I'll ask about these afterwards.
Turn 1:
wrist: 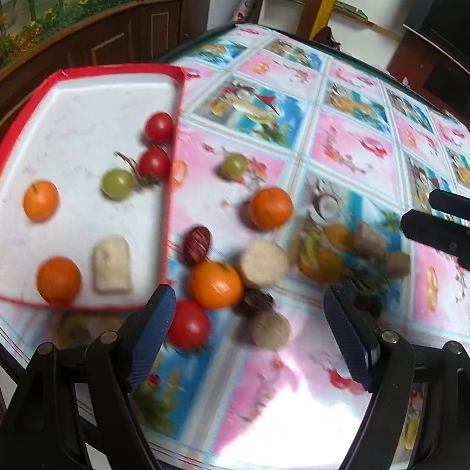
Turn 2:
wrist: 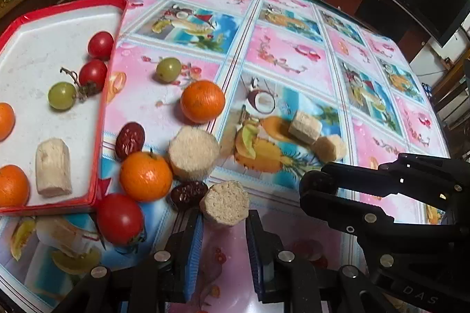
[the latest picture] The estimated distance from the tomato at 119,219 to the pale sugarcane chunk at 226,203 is 2.4 inches.
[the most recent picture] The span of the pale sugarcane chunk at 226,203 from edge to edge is 1.0 inches.
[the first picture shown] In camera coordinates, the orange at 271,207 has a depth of 7.2 inches.
